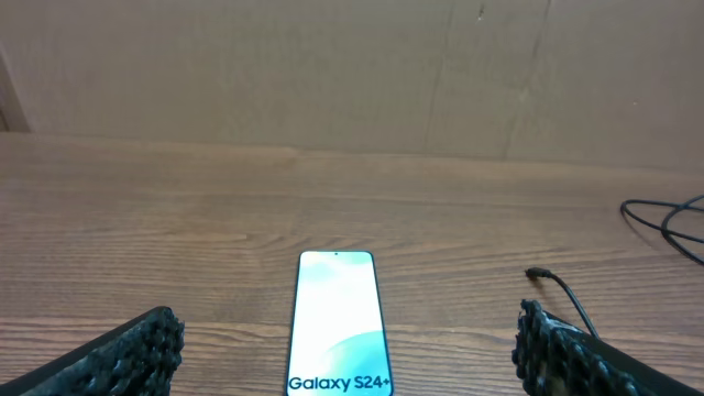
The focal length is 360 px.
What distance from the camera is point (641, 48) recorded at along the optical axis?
560mm

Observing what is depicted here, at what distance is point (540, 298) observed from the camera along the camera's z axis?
0.344 metres

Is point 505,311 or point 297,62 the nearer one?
point 505,311

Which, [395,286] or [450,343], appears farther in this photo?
[395,286]

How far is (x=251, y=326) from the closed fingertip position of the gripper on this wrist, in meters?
0.227

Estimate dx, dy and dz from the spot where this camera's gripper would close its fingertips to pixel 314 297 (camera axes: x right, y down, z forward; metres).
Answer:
(-0.033, 0.053, 0.218)

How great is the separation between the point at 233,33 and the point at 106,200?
29.6 cm

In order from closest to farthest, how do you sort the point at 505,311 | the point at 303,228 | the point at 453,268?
the point at 505,311
the point at 453,268
the point at 303,228

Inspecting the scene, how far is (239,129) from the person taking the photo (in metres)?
0.606

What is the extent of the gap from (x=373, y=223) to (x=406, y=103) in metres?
0.253

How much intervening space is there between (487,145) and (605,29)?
0.792 feet

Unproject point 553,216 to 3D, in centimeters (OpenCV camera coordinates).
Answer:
(27.2, 2.4, 48.1)

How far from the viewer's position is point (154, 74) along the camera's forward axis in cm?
55.9

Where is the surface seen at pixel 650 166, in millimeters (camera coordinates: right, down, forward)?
(556, -60, 661)

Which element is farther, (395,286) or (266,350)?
(395,286)

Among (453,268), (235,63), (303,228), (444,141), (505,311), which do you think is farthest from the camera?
(444,141)

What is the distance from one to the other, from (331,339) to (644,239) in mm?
422

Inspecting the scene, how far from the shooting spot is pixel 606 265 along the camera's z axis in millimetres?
394

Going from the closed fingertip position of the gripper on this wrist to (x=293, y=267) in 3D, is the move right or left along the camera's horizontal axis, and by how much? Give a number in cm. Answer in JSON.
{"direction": "left", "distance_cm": 5.9}

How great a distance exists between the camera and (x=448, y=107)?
59.8 centimetres

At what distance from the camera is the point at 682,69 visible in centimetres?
57.7

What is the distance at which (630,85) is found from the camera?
23.12 inches

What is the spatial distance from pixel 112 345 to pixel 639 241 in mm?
551

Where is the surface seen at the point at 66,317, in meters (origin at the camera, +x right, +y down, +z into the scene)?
(-0.234, 0.097, 0.288)

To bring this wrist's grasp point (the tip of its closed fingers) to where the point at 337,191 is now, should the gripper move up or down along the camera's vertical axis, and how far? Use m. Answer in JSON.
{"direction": "up", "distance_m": 0.043}

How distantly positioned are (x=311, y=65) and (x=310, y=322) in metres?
0.412

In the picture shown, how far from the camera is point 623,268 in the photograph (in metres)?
0.392
